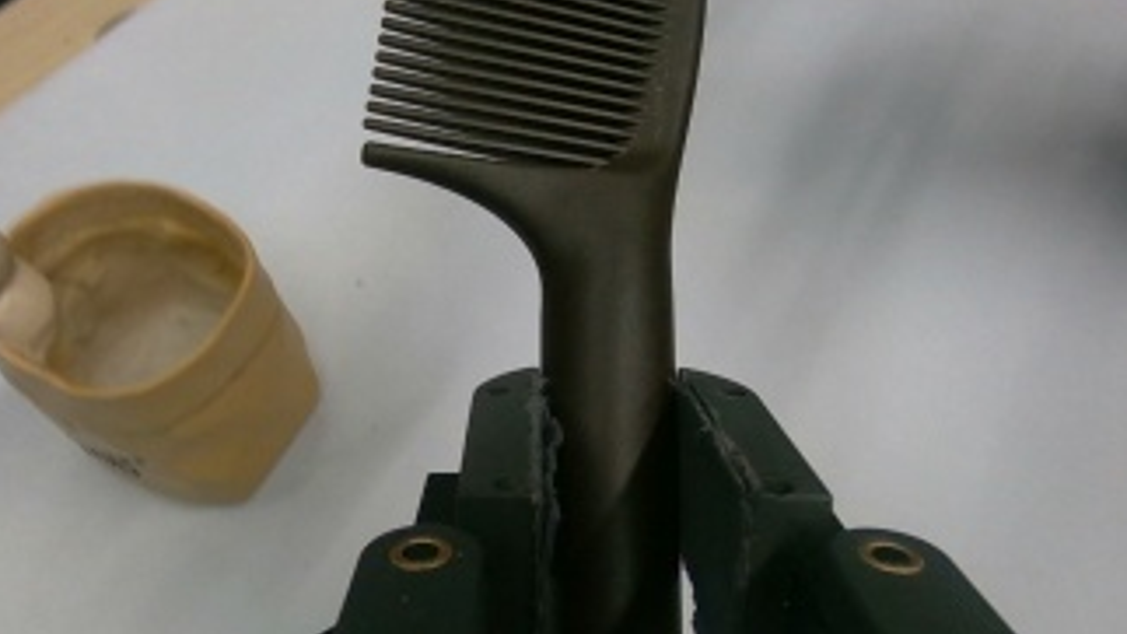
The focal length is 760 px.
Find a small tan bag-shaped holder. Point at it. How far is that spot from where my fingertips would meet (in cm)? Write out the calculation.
Where the fingertips would meet: pixel (611, 428), depth ≈ 11.2 cm
Small tan bag-shaped holder: pixel (173, 376), depth ≈ 18.7 cm
Forward = object depth - fingertip depth = 18.7 - 11.2 = 7.5 cm
Right of the fingertips ≈ -10.1 cm
Down from the fingertips ≈ -0.8 cm
Total distance = √(forward² + right² + down²) = √(7.5² + (-10.1)² + (-0.8)²) = 12.6 cm
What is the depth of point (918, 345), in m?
0.283
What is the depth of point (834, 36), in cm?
37.4
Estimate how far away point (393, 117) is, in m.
0.090
